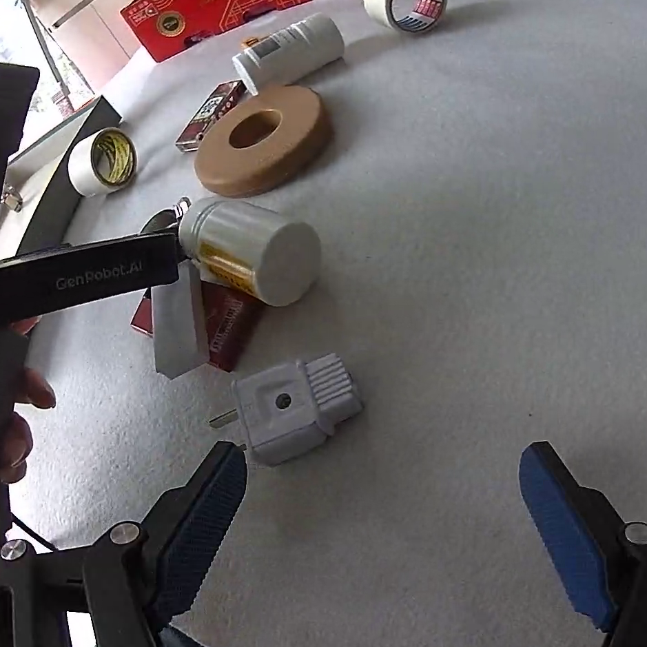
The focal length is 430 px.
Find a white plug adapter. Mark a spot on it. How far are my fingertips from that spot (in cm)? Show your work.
Where the fingertips would meet: pixel (386, 450), depth ≈ 12.9 cm
White plug adapter: pixel (299, 409), depth ≈ 13.8 cm
Ahead = object depth − fingertip depth = 13.8 − 12.9 = 0.9 cm
Right of the fingertips ≈ -2.9 cm
Down from the fingertips ≈ -1.1 cm
Total distance = √(ahead² + right² + down²) = √(0.9² + (-2.9)² + (-1.1)²) = 3.2 cm
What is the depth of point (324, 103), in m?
0.235
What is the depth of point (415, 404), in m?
0.147
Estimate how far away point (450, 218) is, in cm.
17.6
